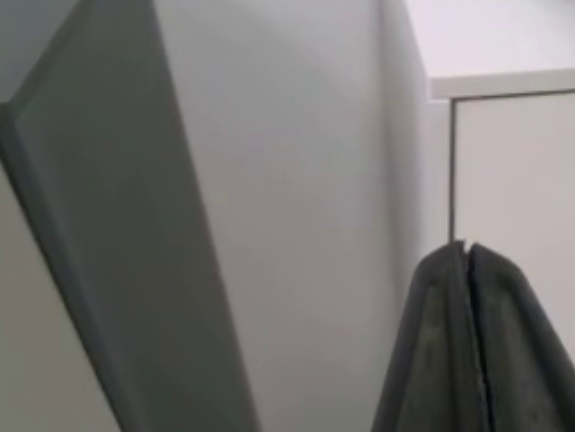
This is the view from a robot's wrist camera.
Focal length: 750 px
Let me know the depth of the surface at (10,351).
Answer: About 44.4cm from the camera.
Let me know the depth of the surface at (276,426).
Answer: About 99.5cm from the camera.
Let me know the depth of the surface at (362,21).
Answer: About 64.9cm from the camera.
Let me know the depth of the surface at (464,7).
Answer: About 39.5cm from the camera.
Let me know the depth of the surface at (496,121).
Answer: About 34.4cm from the camera.
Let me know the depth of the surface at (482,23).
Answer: About 37.6cm from the camera.
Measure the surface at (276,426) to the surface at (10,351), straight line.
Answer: Best guess: 60.5cm.
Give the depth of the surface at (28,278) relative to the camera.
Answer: Around 41.0cm.
